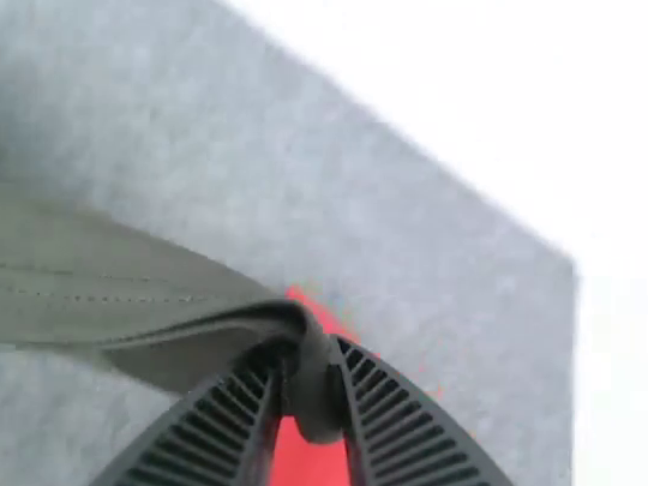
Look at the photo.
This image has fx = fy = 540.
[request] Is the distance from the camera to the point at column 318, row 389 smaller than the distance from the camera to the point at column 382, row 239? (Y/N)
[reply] Y
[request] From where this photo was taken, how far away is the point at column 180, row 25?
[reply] Maybe 47.2 centimeters.
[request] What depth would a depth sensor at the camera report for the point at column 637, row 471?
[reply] About 52.2 centimeters.
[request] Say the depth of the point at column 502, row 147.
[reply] Estimated at 56.5 centimeters.
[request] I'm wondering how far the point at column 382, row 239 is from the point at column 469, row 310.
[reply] About 12.3 centimeters.
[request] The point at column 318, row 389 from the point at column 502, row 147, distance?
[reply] Somewhere around 49.9 centimeters.
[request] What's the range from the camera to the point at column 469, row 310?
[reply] Its depth is about 54.8 centimeters.
